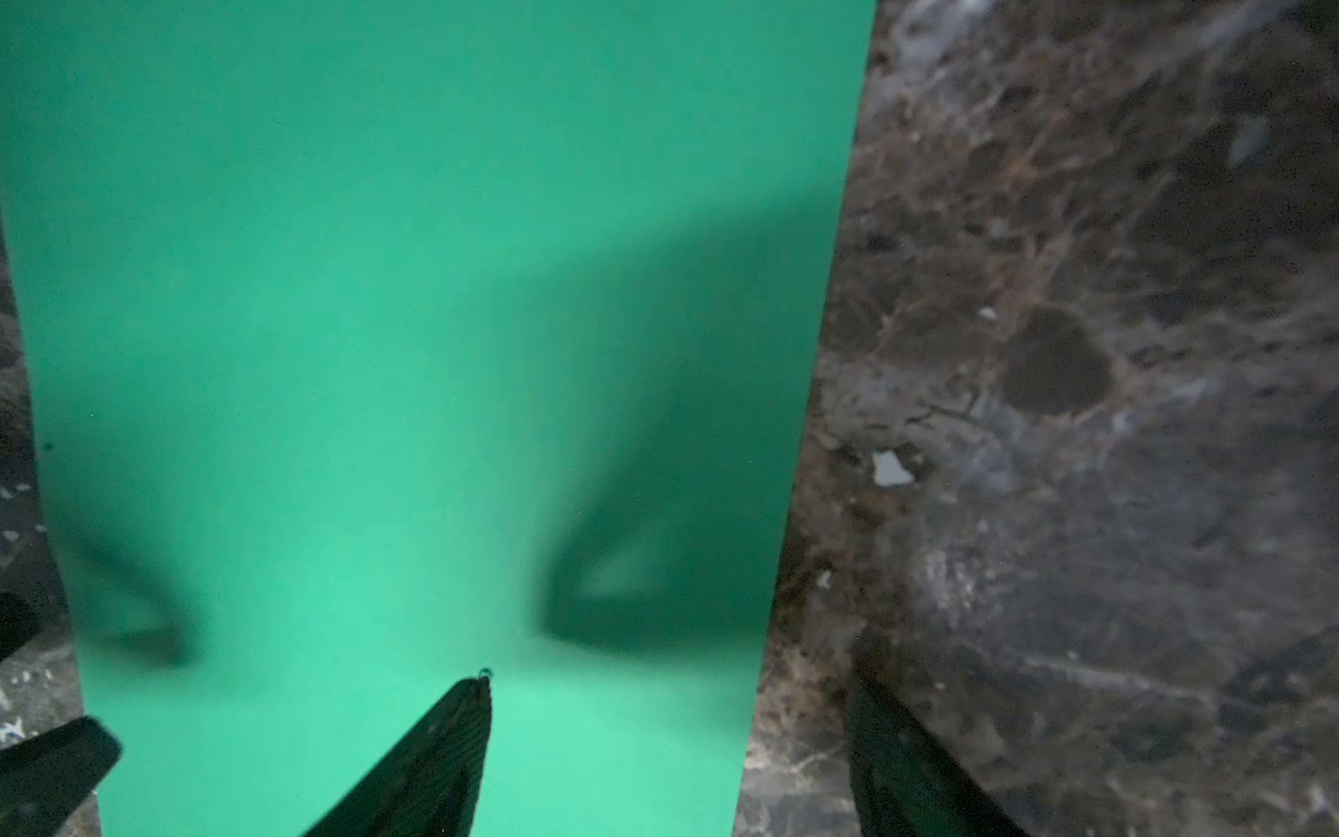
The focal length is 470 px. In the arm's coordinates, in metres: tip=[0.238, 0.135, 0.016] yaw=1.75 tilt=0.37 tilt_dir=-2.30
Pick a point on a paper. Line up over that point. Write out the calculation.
Paper: pixel (399, 290)
Going straight down, the gripper lands at: (674, 665)
Offset right in the image ≈ -0.054 m
Offset up in the image ≈ 0.075 m
Image right, in the arm's axes = (cos(yaw), sin(yaw)) = (cos(1.75), sin(1.75)) = (-0.178, 0.984)
Image up, in the arm's axes = (-sin(yaw), cos(yaw)) = (-0.984, -0.178)
Move = offset right * image right + offset up * image up = -0.054 * (-0.178, 0.984) + 0.075 * (-0.984, -0.178) = (-0.064, -0.066) m
Goal = tip + move = (0.238, 0.135) + (-0.064, -0.066) = (0.174, 0.069) m
Distance to move = sqrt((-0.064)^2 + (-0.066)^2) = 0.092 m
Lined up already (within 0.02 m)? 0.092 >= 0.02, so no
